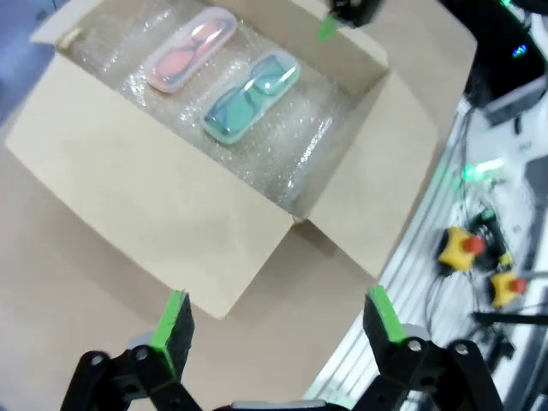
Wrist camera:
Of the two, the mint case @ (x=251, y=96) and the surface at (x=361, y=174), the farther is the mint case @ (x=251, y=96).
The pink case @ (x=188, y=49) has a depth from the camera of 379 millimetres.
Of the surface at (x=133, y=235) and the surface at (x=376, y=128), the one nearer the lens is the surface at (x=133, y=235).
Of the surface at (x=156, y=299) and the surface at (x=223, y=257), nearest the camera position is the surface at (x=223, y=257).
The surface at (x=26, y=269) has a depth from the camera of 308 millimetres.
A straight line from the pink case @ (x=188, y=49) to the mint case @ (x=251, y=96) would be 114 millimetres long.
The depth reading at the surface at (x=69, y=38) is 267 millimetres.
